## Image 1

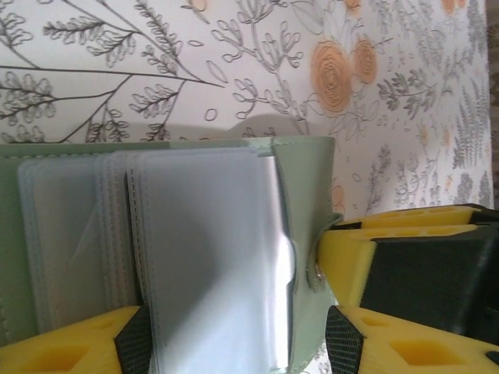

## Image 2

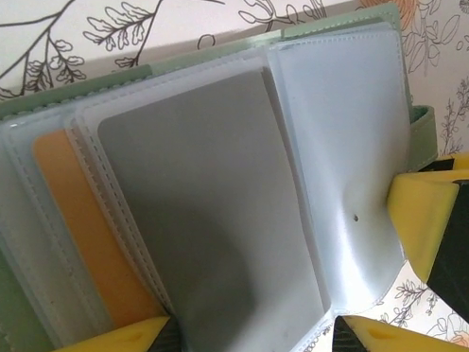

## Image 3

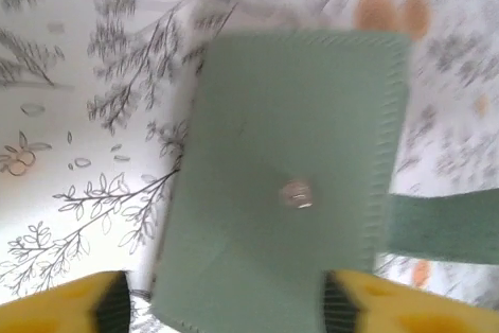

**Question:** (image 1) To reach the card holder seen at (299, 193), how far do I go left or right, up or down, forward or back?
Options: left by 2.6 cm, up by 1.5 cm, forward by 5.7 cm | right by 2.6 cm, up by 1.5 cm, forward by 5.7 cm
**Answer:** right by 2.6 cm, up by 1.5 cm, forward by 5.7 cm

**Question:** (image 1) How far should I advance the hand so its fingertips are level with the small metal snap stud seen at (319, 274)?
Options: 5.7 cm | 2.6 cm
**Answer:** 5.7 cm

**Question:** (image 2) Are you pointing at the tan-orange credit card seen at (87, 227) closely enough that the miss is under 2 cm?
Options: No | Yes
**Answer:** No

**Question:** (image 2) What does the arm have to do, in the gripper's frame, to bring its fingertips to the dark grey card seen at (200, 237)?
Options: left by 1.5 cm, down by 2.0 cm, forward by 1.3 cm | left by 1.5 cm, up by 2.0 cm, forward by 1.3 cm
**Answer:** left by 1.5 cm, up by 2.0 cm, forward by 1.3 cm

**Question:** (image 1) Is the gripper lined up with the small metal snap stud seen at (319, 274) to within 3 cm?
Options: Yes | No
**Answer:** No

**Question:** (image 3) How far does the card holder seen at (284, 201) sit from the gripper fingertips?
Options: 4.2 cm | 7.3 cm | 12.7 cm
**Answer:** 4.2 cm

